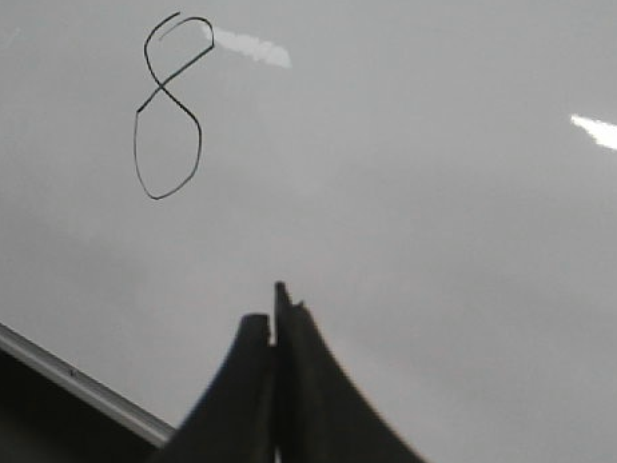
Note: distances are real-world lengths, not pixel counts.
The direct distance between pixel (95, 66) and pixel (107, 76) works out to 1.4 centimeters.
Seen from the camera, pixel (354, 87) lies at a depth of 39.6 centimeters.
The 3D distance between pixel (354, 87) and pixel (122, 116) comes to 18.1 centimeters.
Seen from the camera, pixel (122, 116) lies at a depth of 47.1 centimeters.
